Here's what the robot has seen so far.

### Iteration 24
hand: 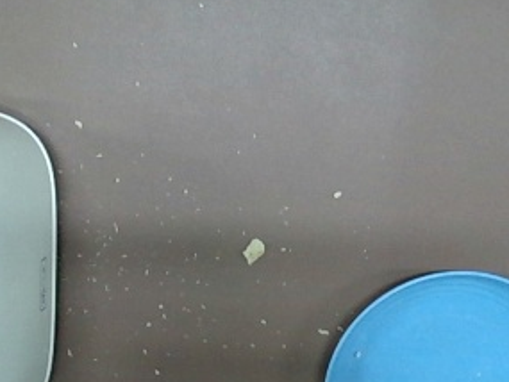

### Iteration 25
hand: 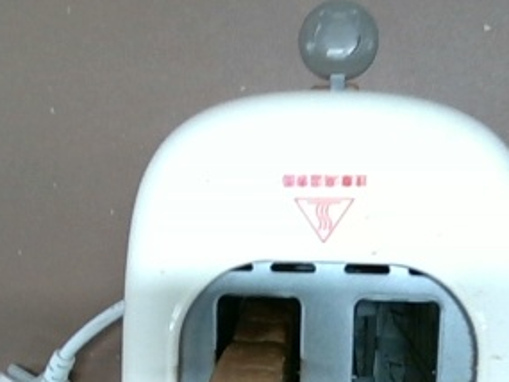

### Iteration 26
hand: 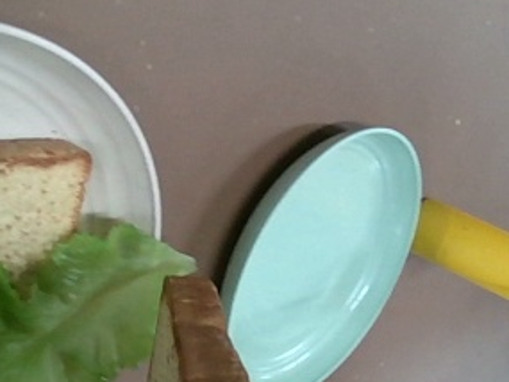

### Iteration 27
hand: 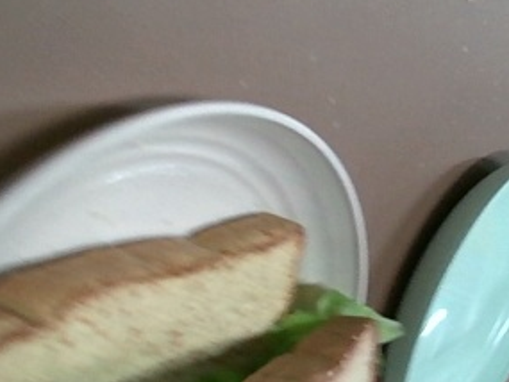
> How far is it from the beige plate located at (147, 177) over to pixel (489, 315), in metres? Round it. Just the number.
0.36
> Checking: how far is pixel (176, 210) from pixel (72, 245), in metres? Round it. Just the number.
0.04
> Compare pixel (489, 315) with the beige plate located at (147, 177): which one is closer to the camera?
beige plate located at (147, 177)
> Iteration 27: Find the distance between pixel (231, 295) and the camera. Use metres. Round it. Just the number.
0.22
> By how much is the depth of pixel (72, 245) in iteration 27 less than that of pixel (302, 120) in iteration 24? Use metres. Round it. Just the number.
0.33
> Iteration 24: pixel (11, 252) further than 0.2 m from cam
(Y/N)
Y
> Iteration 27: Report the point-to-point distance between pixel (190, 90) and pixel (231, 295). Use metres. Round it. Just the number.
0.06
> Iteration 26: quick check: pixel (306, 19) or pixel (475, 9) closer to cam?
pixel (306, 19)
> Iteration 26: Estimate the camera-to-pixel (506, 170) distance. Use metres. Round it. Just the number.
0.73
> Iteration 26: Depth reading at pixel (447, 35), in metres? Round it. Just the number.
0.51
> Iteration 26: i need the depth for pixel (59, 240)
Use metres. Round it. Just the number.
0.28
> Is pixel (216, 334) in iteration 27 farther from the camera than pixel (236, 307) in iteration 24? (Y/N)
N
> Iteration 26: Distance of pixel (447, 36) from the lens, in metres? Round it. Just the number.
0.52
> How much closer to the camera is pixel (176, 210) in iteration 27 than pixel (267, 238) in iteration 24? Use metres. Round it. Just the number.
0.31
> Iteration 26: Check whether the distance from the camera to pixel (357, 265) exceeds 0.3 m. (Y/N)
Y
